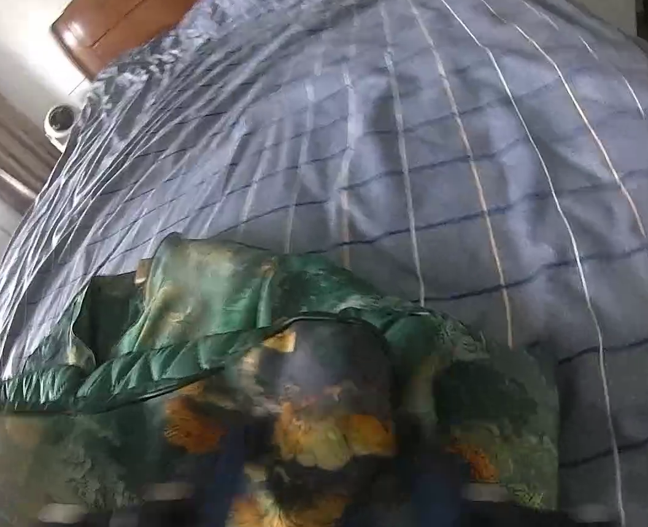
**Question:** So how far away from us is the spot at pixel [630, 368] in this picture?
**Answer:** roughly 12.5 centimeters

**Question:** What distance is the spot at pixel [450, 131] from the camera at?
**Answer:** roughly 26.0 centimeters

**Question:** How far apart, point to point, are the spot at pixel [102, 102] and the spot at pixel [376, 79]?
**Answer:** roughly 129.0 centimeters

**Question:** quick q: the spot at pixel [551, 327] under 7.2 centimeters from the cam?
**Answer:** no

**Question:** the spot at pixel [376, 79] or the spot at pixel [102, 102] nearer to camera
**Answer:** the spot at pixel [376, 79]

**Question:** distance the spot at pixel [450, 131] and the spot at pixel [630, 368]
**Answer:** roughly 20.1 centimeters

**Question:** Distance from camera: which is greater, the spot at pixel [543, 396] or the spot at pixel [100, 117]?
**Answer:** the spot at pixel [100, 117]

